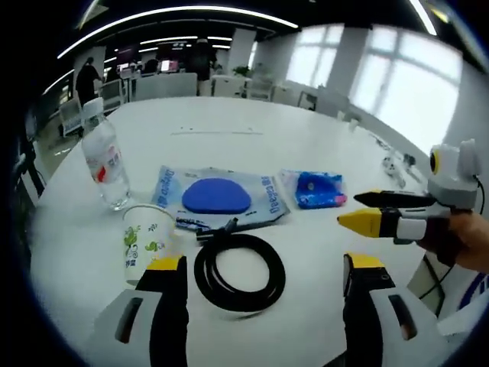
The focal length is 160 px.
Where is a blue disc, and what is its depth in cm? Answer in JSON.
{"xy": [209, 195], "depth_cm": 25.1}
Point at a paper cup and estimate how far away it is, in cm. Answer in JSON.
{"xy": [148, 223], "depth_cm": 13.4}
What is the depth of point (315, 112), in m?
1.132
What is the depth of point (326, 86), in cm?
251.6
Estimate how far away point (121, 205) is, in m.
0.193
